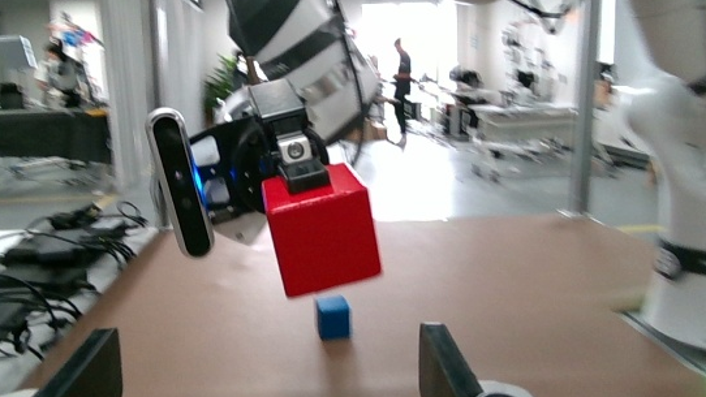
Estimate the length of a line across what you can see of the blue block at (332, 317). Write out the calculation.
Actual size ≈ 5.4 cm
Edge pixels: (317, 319), (351, 315)
Apparent size = √((351 − 317)² + (319 − 315)²) = 34 px
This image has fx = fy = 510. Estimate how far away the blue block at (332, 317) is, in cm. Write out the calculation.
Depth = focal length × actual size / apparent size = 510 × 5.4 / 34 = 81.0 cm
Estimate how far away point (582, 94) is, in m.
1.484
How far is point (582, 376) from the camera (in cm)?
68.8
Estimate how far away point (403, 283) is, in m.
1.016
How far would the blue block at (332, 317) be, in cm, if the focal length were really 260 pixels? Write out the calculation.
Depth = focal length × actual size / apparent size = 260 × 5.4 / 34 = 41.3 cm
